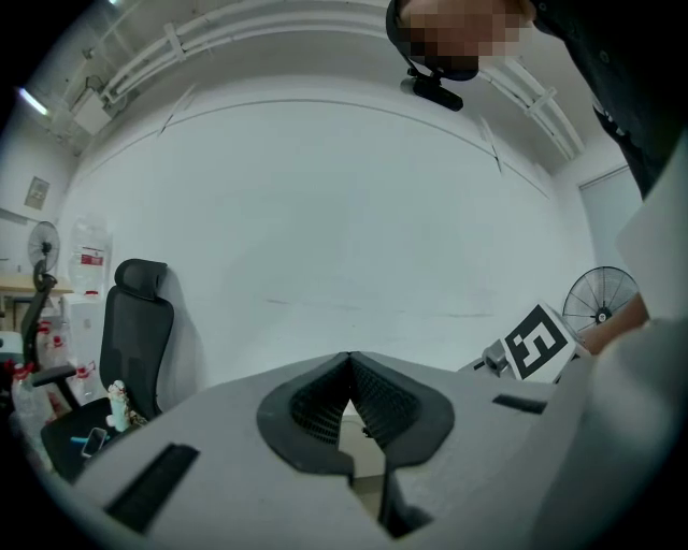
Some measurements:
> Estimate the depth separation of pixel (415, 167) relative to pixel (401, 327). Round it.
Approximately 11 cm
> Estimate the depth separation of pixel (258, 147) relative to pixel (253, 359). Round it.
Approximately 10 cm
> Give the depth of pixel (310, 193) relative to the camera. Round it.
Approximately 63 cm
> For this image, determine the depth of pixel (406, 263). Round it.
Approximately 64 cm
